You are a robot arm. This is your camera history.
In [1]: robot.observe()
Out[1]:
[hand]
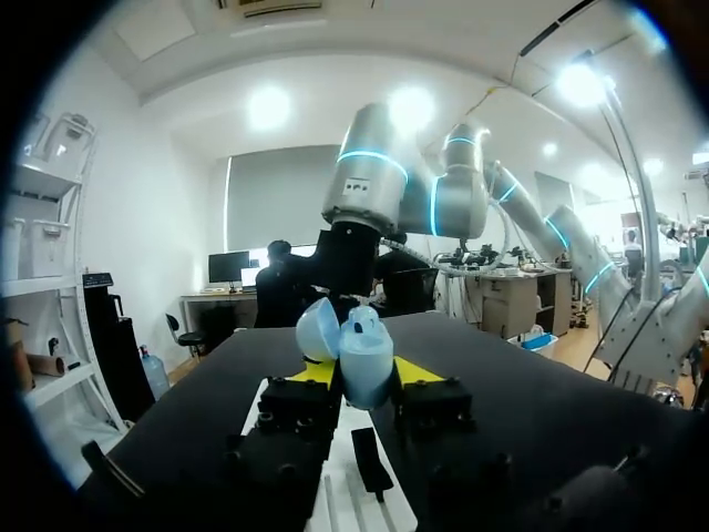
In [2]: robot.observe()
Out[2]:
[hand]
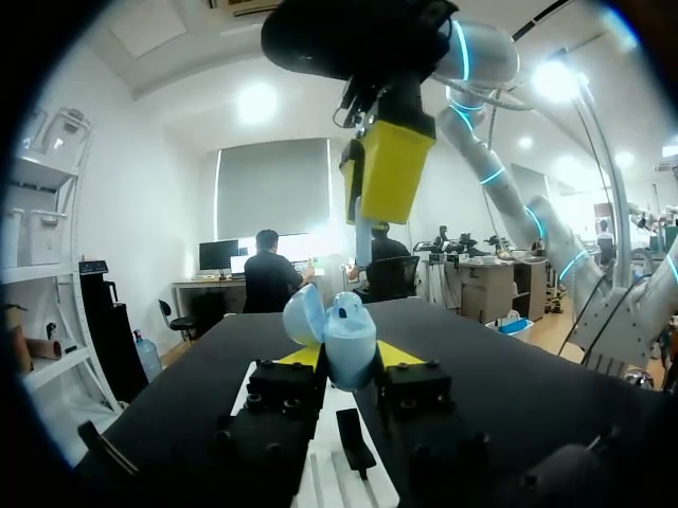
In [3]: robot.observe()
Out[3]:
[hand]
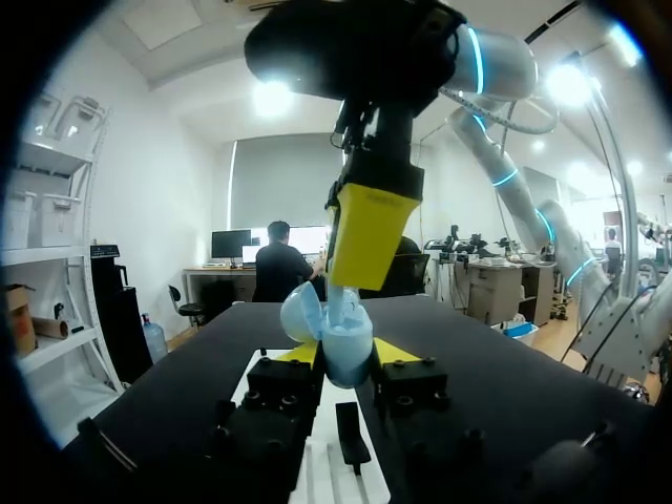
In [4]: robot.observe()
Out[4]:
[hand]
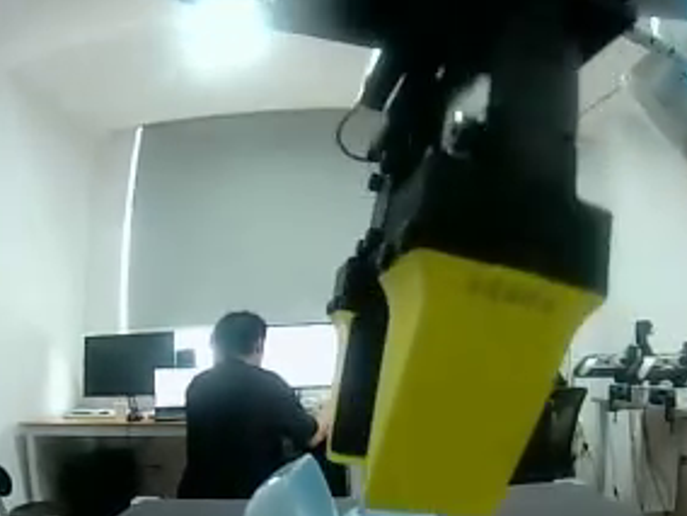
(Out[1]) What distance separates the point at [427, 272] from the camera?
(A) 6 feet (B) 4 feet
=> (A)
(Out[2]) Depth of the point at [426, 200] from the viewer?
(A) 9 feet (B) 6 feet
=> (A)
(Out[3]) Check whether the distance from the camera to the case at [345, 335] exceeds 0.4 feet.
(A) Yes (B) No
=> (B)
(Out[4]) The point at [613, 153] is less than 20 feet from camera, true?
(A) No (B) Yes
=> (B)
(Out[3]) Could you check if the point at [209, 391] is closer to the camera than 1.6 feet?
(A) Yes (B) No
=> (A)
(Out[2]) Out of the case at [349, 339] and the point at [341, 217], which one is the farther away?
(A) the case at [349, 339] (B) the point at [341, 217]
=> (B)
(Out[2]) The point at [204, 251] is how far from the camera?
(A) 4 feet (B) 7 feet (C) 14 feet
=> (B)
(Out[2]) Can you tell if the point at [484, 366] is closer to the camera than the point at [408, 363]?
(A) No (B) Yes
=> (A)
